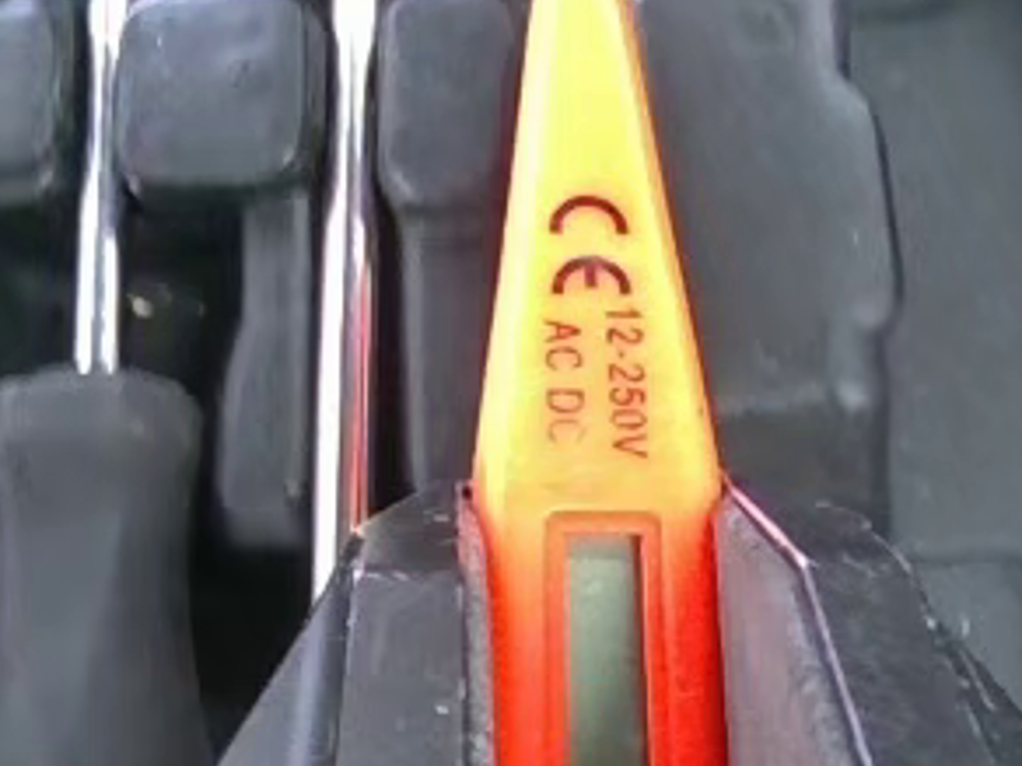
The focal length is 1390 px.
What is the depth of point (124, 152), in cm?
12.5
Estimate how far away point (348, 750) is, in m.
0.068
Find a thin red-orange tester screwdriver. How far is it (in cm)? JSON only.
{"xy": [565, 309], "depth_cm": 10.0}
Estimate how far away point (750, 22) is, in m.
0.122
